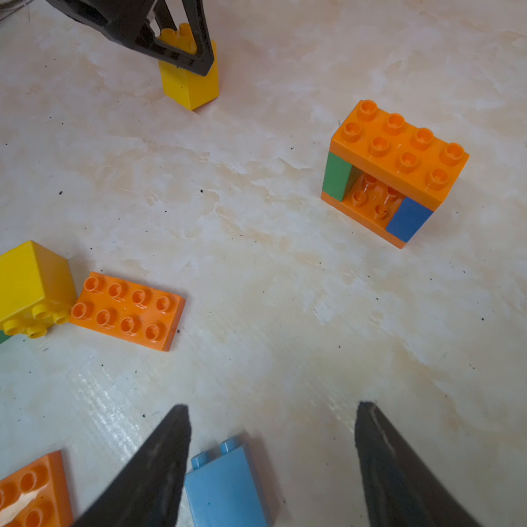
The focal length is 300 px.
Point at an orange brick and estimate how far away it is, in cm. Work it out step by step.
Pixel: (131, 312)
Opposite edges: (80, 296), (177, 325)
Apparent size = sqrt((177 - 80)^2 + (325 - 296)^2) = 101 px
Real size: about 6.5 cm
Distance from the camera = focal length * real size / apparent size = 300 * 6.5 / 101 = 19.3 cm
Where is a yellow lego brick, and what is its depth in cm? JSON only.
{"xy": [29, 295], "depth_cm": 16.3}
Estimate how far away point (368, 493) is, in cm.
9.1
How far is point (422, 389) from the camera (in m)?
0.167
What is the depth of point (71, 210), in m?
0.219
